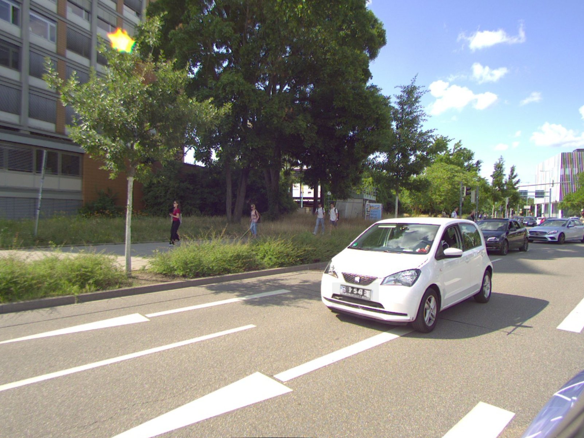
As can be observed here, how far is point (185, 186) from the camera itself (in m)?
27.3

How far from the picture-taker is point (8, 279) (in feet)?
18.7

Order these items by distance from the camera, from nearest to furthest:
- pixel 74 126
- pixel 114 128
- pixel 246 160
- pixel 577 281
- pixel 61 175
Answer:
pixel 114 128
pixel 74 126
pixel 577 281
pixel 246 160
pixel 61 175

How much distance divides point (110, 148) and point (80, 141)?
2.10ft

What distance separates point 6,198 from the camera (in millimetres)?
18652

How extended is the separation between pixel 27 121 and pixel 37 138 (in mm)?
14610

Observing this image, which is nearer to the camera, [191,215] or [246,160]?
[246,160]

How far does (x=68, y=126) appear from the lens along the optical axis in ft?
24.0

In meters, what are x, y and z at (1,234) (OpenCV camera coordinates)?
(-9.35, 0.47, 11.24)

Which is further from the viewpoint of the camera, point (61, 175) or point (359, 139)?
point (61, 175)

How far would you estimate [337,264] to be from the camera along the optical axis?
5.61 m

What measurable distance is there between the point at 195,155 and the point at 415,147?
10493mm

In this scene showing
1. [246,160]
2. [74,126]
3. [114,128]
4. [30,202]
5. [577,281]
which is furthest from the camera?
[30,202]

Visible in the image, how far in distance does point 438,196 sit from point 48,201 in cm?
4345

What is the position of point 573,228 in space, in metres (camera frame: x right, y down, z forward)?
(16.24, 0.51, 21.71)

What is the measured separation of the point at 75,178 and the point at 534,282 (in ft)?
78.4

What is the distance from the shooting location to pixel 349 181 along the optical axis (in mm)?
24328

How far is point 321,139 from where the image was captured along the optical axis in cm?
1919

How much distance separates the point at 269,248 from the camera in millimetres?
9941

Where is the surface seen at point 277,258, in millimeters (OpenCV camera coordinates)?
(-396, 1034, 9885)

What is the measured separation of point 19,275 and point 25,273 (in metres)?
0.55

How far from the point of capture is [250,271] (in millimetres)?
8818

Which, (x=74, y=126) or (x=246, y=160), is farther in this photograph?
(x=246, y=160)
